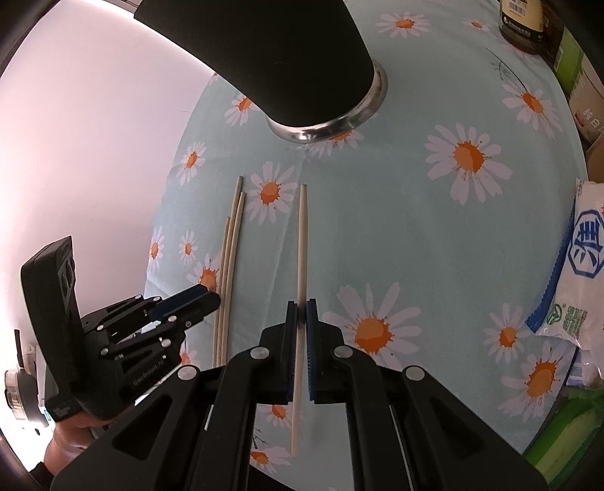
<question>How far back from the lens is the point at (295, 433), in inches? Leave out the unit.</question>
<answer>5.7</answer>
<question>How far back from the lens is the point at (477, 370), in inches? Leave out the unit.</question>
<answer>3.8</answer>
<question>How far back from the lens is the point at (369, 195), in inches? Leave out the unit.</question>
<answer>5.8</answer>
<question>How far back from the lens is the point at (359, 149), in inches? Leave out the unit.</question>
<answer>6.0</answer>
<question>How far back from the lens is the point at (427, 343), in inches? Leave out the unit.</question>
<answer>4.6</answer>
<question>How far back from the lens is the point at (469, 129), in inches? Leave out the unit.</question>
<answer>4.4</answer>
